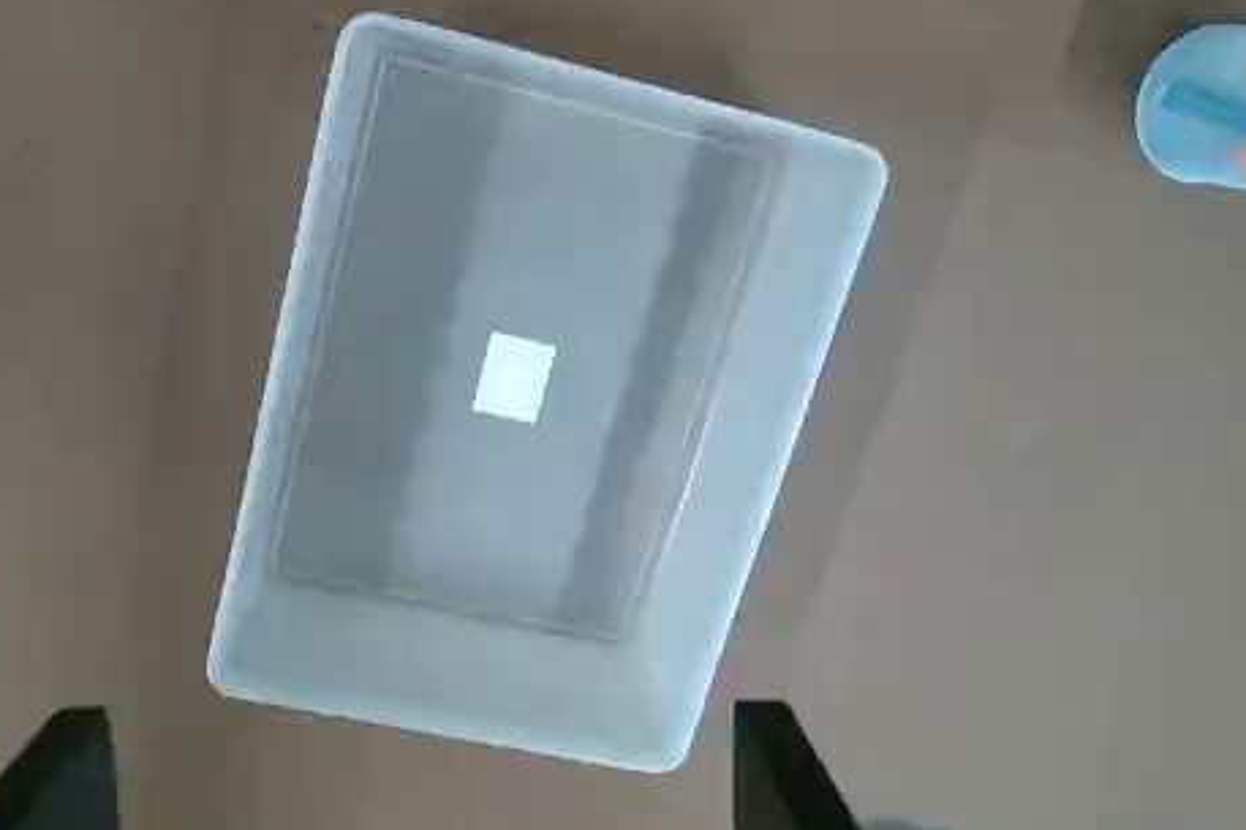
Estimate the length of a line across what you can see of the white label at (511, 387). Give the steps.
Physical size ≈ 4.5 cm
Edges: (504, 418), (523, 339)
Apparent size = √((523 − 504)² + (418 − 339)²) = 81 px
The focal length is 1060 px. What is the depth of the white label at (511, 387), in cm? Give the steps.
Distance from the camera = focal length × physical size / apparent size = 1060 × 4.5 / 81 = 58.9 cm
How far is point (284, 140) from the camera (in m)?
0.53
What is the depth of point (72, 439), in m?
0.57
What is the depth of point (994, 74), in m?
0.55
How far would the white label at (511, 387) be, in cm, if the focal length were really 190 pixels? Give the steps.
Distance from the camera = focal length × physical size / apparent size = 190 × 4.5 / 81 = 10.6 cm
